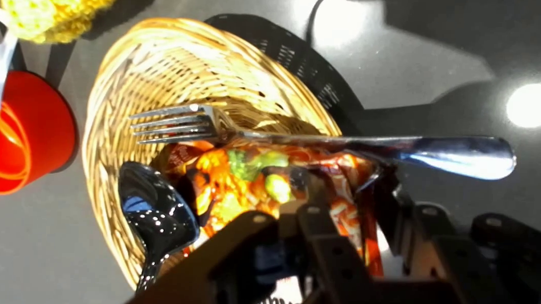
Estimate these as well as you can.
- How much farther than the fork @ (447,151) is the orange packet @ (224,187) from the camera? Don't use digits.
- twenty-seven millimetres
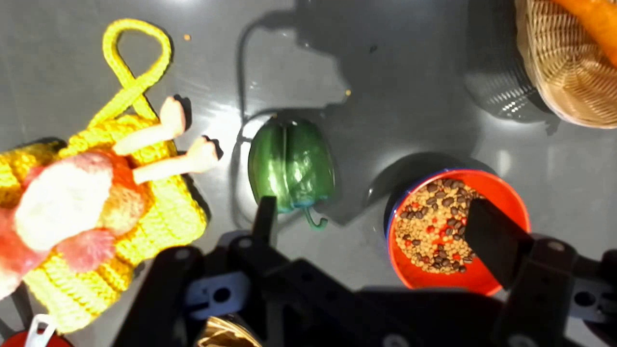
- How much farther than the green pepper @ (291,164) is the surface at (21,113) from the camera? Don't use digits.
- fifty-eight millimetres
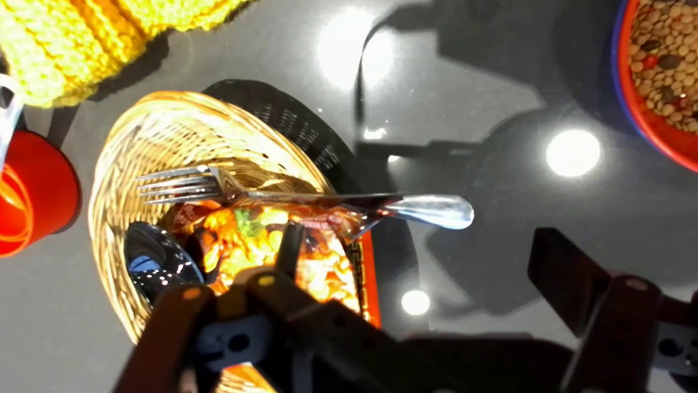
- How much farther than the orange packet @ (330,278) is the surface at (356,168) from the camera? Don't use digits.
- sixty-one millimetres
